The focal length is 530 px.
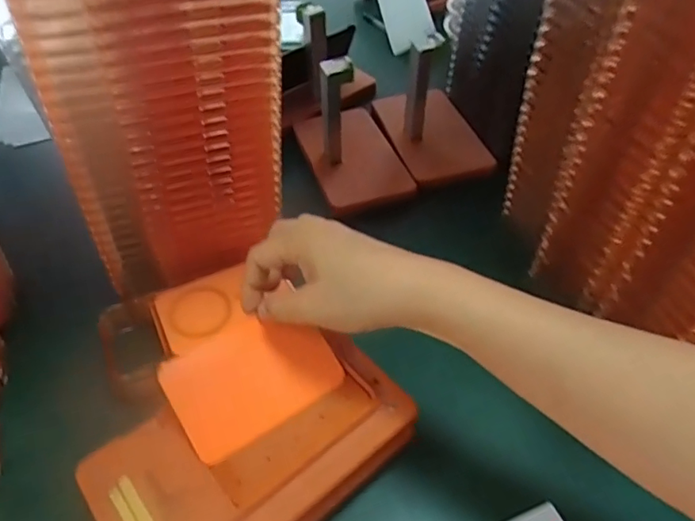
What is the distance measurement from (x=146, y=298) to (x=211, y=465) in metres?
0.183

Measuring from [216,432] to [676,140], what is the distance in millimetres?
329

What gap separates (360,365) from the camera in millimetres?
379

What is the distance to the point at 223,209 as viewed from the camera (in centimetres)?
44.5

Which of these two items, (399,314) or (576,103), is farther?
(576,103)

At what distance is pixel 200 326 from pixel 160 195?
11.3cm

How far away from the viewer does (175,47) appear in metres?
0.346

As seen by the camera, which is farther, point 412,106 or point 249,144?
point 412,106

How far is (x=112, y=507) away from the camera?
310 millimetres

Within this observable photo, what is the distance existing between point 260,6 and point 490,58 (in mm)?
325

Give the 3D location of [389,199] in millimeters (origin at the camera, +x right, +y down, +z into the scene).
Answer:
(44, -65, 576)

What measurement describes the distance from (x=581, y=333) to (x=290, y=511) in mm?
195

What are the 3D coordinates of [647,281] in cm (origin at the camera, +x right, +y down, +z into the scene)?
(19.4, 1.4, 35.9)

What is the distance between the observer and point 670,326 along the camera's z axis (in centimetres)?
34.5

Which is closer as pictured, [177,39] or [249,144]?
[177,39]

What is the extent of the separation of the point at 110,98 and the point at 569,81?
0.334m

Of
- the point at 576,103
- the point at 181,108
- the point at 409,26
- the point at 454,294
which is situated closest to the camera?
the point at 454,294

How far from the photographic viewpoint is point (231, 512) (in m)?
0.309

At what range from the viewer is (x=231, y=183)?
43.5 centimetres

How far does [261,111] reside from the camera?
0.418 m

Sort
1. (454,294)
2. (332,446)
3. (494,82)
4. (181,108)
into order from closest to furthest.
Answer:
(454,294) → (332,446) → (181,108) → (494,82)

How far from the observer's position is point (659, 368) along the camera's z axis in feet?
0.831

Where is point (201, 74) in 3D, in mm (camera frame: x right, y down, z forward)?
(-102, -130, 363)
